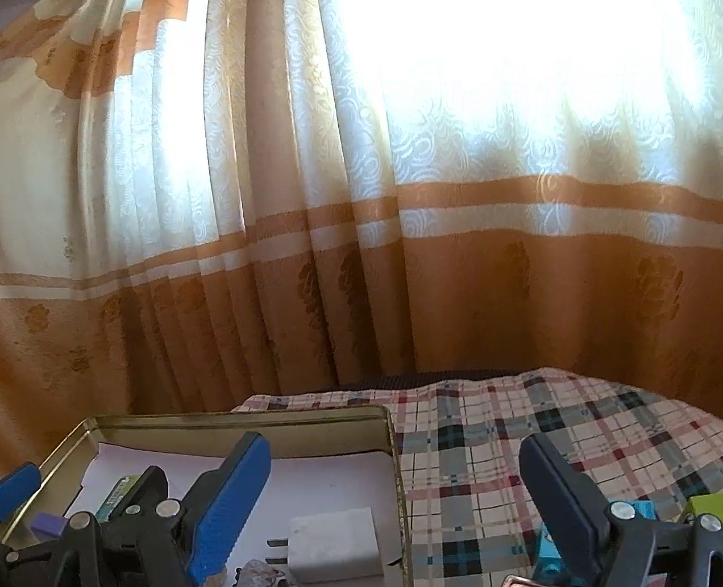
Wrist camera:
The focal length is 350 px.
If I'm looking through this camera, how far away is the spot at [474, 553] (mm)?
143 millimetres
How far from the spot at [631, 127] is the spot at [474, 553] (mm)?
418 millimetres
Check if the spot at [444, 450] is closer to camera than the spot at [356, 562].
nope
